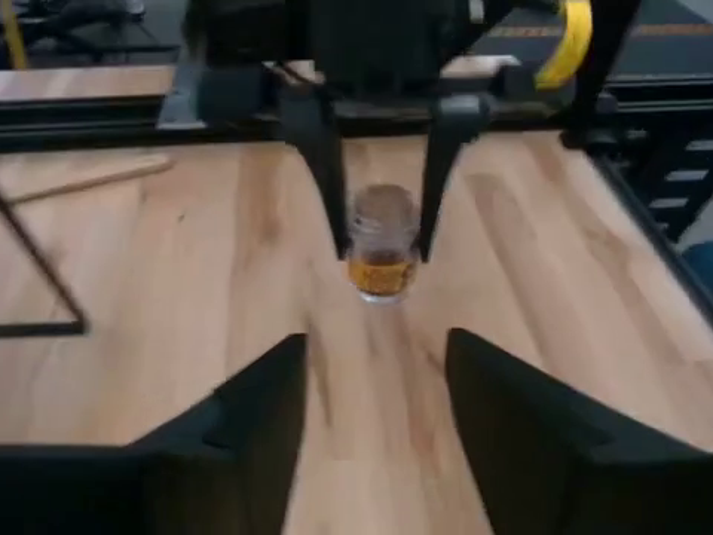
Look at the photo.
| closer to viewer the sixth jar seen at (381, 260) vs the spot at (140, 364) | the sixth jar seen at (381, 260) |
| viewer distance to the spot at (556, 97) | 22.3 cm |
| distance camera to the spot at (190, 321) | 35.6 cm |
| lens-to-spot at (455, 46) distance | 22.7 cm |
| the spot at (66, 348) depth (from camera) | 33.5 cm |
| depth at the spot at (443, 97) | 23.6 cm |
